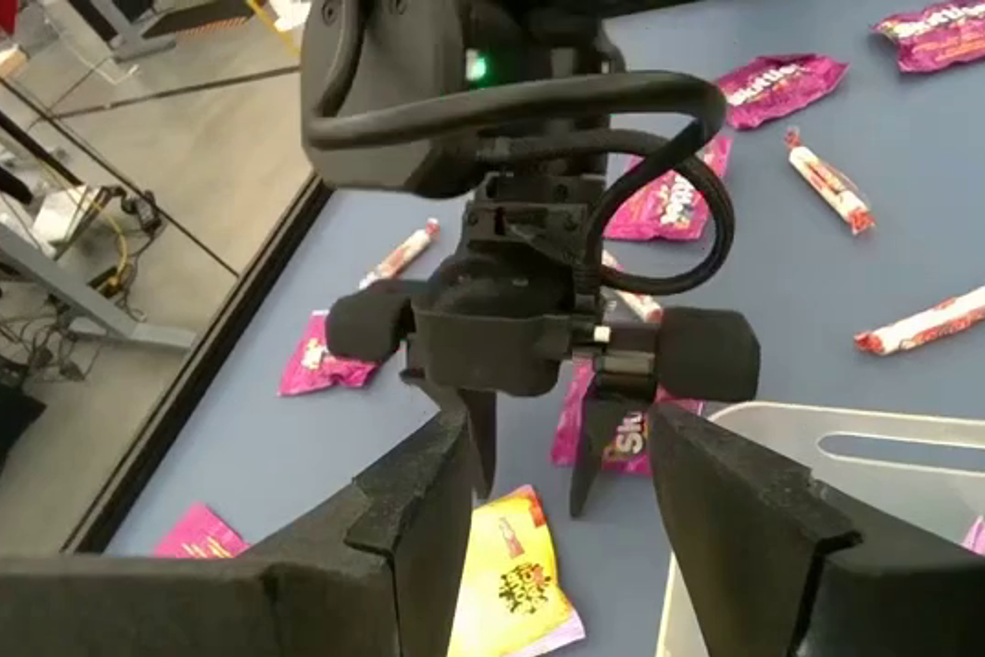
To center the magenta packet at pixel x=778, y=83 on the tool axis, the gripper moves 182 millimetres to the right and 81 millimetres up.
To center the yellow candy packet at pixel x=518, y=621 on the tool axis, the gripper moves 4 millimetres to the left and 151 millimetres down.
The axial distance from the jaws to the magenta packet at pixel x=778, y=83 is 354 millimetres.
Depth-wise, along the approach, the yellow candy packet at pixel x=518, y=621 lies in front of the fingers by 106 millimetres.
